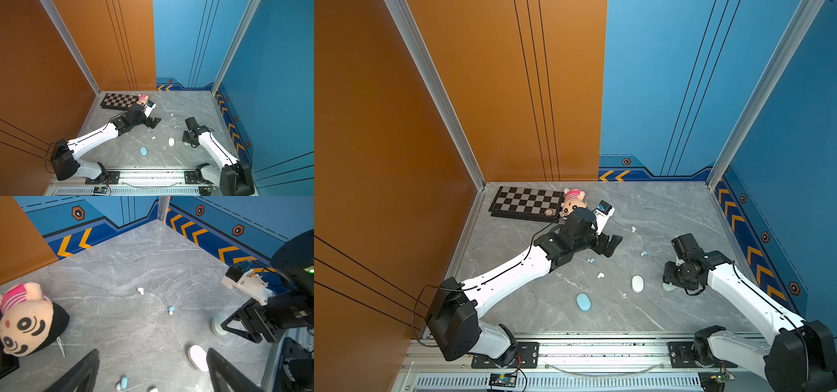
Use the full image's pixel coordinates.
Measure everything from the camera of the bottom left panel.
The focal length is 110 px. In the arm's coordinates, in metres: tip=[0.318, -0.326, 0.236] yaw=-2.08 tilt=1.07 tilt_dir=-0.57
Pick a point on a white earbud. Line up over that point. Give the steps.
White earbud: at (140, 291)
Spot straight below the gripper: (141, 367)
Gap right in the picture ≈ -0.014 m
Gap up in the picture ≈ 0.205 m
Picture right, in the arm's axes = (cos(yaw), sin(yaw)) = (cos(-2.08), sin(-2.08)) = (-0.487, -0.873)
Picture up, in the arm's axes = (-sin(yaw), cos(yaw)) = (0.873, -0.487)
Move = gap right × picture right + gap up × picture up = -0.014 × (-0.487, -0.873) + 0.205 × (0.873, -0.487) = (0.186, -0.088) m
Target = tip + move = (0.318, -0.326) + (0.186, -0.088) = (0.504, -0.414) m
Distance to move = √(0.186² + (-0.088)²) = 0.206 m
Lined up before moving (within 0.02 m)? 0.206 ≥ 0.02, so no
